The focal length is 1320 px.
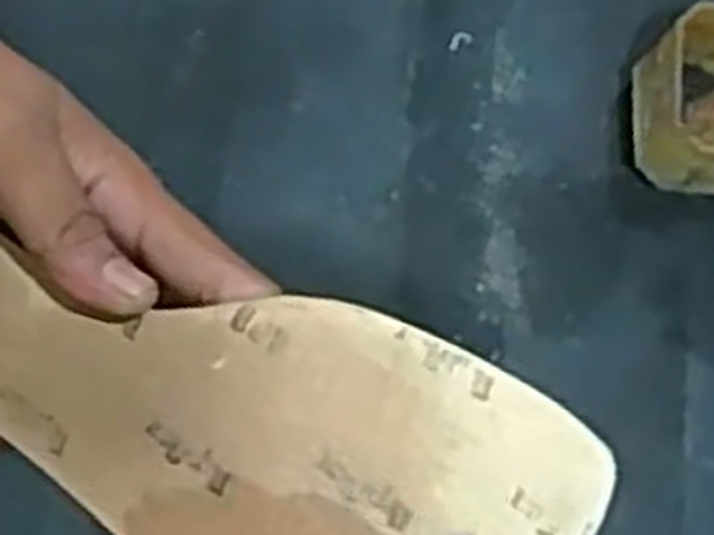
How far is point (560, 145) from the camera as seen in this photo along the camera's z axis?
2.177ft

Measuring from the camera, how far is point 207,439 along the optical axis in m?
0.355

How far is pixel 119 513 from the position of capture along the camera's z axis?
361 mm

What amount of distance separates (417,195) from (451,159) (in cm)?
3.8

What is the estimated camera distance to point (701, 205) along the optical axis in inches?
25.12

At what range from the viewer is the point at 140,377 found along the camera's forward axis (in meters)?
0.362

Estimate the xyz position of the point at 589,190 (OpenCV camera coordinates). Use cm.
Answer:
(11.1, -3.8, 65.6)

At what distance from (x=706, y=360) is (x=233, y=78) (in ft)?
0.819

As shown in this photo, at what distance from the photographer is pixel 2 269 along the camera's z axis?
0.379 meters

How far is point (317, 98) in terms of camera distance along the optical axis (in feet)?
2.058

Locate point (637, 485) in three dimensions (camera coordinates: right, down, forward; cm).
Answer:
(12.1, 9.4, 61.2)

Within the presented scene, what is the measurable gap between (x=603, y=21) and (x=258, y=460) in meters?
0.397

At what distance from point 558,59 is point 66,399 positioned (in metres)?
0.386

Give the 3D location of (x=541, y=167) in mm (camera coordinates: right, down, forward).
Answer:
(89, -49, 662)

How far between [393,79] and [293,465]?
1.050 ft

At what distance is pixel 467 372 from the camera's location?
0.342 metres

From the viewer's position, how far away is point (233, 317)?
0.355m

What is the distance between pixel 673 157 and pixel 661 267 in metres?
0.074
